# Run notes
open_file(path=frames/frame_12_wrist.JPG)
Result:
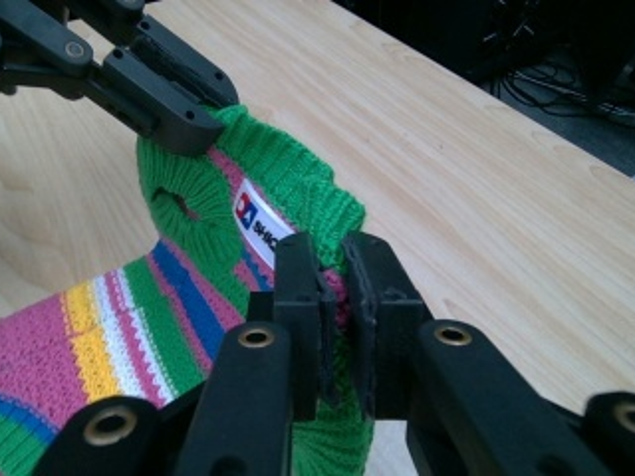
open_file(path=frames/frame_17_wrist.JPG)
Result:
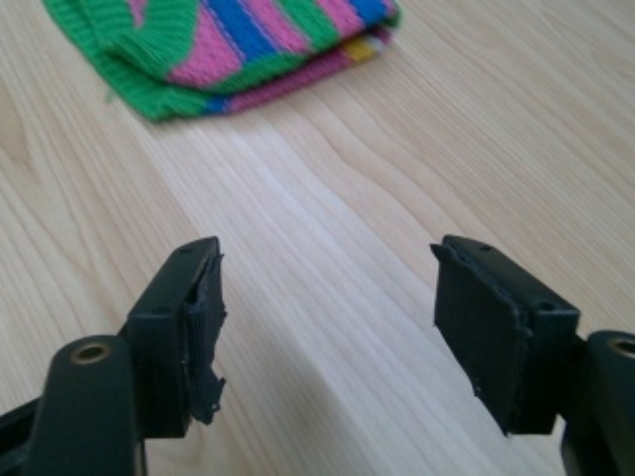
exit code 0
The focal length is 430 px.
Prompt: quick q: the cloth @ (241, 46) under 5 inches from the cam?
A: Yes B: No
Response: B

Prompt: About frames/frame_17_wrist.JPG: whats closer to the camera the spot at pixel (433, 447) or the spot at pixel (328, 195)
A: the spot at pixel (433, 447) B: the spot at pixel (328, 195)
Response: A

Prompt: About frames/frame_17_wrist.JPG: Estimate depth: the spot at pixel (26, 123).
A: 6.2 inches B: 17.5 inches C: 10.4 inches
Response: A

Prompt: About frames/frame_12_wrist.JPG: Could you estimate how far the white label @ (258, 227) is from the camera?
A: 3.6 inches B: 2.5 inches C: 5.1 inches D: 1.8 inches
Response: C

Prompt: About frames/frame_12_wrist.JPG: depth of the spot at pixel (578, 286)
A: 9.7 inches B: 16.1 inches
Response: A

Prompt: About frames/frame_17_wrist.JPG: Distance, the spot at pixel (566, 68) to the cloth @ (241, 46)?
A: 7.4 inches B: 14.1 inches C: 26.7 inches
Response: A

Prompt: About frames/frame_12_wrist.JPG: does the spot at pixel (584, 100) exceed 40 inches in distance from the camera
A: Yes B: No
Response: A

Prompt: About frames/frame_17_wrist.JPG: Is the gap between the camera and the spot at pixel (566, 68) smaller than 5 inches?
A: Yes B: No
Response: B

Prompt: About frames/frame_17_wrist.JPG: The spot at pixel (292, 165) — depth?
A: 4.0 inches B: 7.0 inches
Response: B

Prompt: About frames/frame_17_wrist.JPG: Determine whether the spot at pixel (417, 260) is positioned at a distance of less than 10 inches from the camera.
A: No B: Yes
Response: B

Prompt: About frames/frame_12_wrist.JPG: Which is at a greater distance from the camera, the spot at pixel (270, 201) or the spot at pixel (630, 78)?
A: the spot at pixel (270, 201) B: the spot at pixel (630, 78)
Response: B

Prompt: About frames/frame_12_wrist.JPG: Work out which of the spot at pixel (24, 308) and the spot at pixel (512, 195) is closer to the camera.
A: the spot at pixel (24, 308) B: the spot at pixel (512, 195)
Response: A

